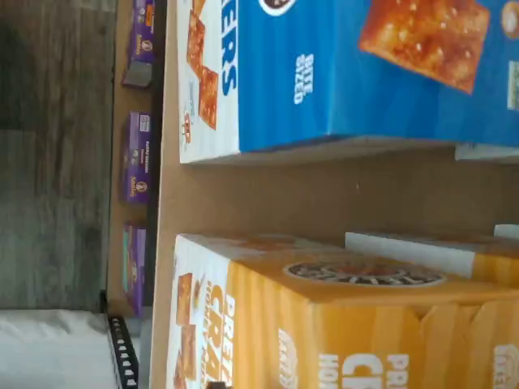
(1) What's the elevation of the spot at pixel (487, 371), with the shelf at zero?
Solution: ~22 cm
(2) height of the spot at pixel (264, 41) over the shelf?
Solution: ~16 cm
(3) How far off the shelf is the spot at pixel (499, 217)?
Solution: ~0 cm
